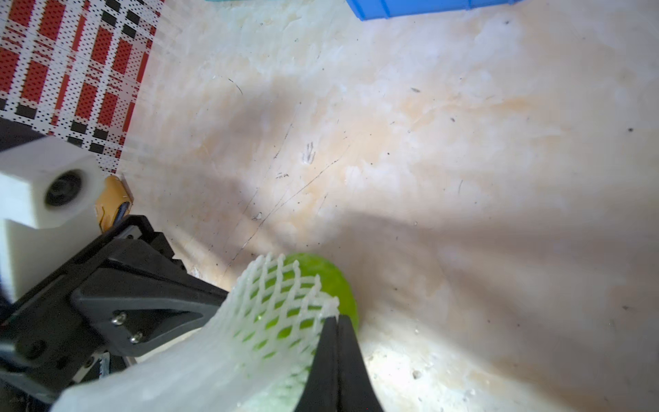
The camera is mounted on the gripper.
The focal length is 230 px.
Between the spot at (400, 271) and the spot at (495, 307), which is nearer the lens?
the spot at (495, 307)
How far into the scene is the spot at (545, 386), counting from the camera, in centimeters?
about 11 cm
Pick the farther one: the spot at (346, 222) or the spot at (511, 345).
the spot at (346, 222)
